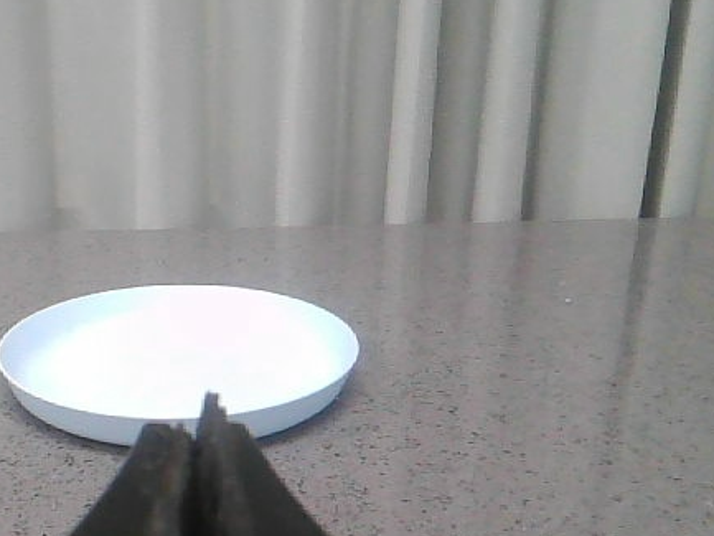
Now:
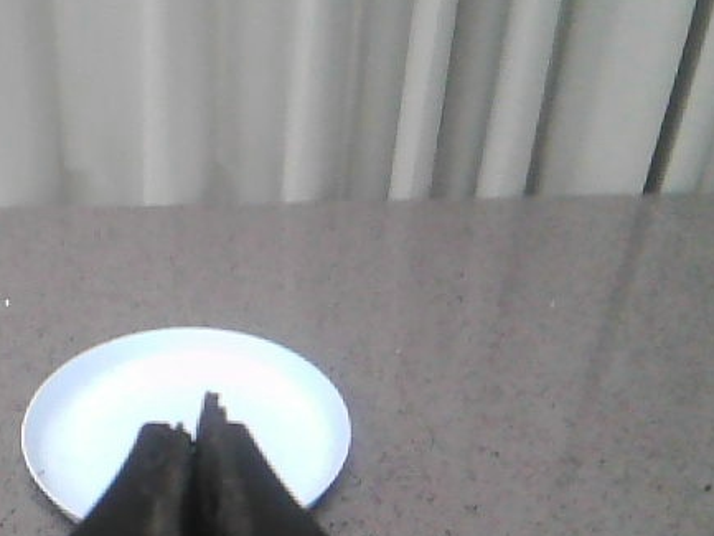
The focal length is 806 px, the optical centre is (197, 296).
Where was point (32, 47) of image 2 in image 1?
[27, 69]
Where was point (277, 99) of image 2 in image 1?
[269, 123]
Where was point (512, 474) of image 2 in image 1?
[542, 391]
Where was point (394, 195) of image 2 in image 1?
[390, 220]
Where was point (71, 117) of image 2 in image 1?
[64, 144]
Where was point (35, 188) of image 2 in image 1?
[26, 215]
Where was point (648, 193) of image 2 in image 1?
[645, 218]
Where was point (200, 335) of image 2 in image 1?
[195, 294]
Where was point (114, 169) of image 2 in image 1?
[106, 196]
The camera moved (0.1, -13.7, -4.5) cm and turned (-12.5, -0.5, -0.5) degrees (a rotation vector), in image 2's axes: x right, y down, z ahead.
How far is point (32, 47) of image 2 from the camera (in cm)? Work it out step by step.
Same point in image 1: (27, 69)
Lens distortion: small
Corrected for the turn = (27, 69) rotated by (12.5, 0.5, 0.5) degrees = (22, -138)
Parallax in y = -138 − 47 = -185 px
Pixels from centre = -138 − 296 = -434 px
Depth = (focal length × move down − pixels from centre × move ahead) ÷ parallax = (806 × (-13.7) − (-434) × (-4.5)) ÷ (-185) = (-11042.2 − 1953) ÷ (-185) = -12995.2 ÷ (-185) = 70.2 cm
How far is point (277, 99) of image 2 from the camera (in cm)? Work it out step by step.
Same point in image 1: (269, 123)
Lens distortion: small
Corrected for the turn = (269, 123) rotated by (12.5, 0.5, 0.5) degrees = (284, -73)
Parallax in y = -73 − 99 = -172 px
Pixels from centre = -73 − 296 = -369 px
Depth = (focal length × move down − pixels from centre × move ahead) ÷ parallax = (806 × (-13.7) − (-369) × (-4.5)) ÷ (-172) = (-11042.2 − 1660.5) ÷ (-172) = -12702.7 ÷ (-172) = 73.9 cm
